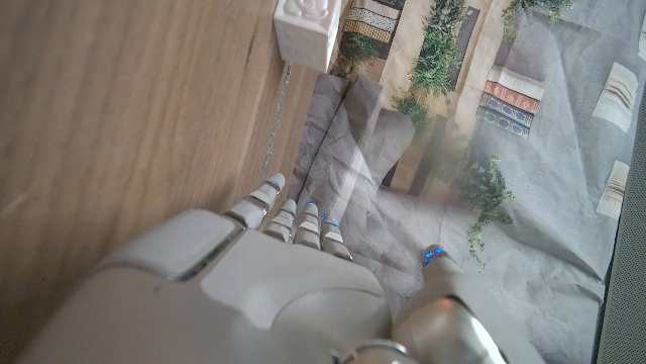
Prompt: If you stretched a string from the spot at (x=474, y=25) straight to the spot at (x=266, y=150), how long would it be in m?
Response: 0.627 m

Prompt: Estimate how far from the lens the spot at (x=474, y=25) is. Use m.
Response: 0.567 m

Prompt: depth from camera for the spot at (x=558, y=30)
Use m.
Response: 0.564 m

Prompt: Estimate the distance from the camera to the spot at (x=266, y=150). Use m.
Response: 0.278 m

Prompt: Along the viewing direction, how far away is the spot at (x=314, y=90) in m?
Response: 0.555 m

